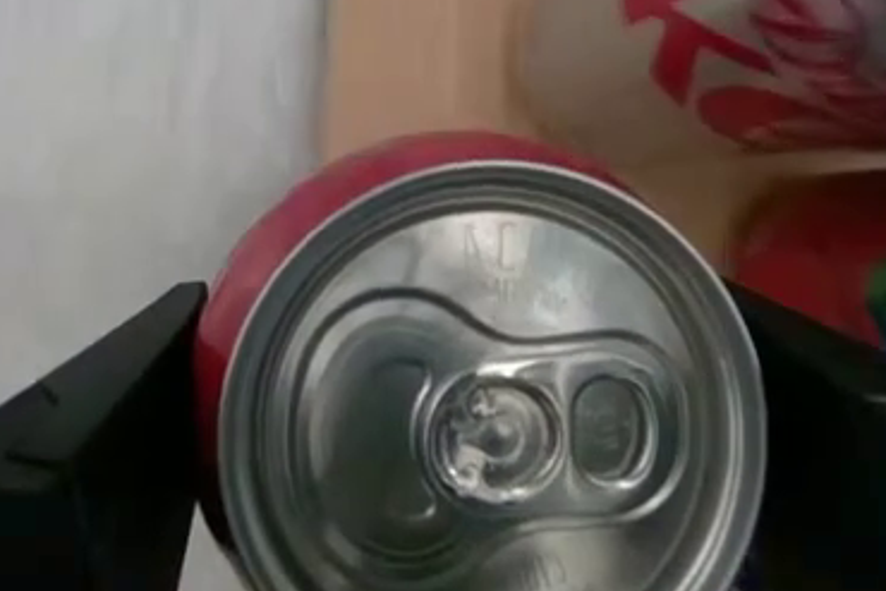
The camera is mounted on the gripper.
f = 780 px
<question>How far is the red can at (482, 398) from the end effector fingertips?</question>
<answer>Around 0.029 metres to the red can at (482, 398).</answer>
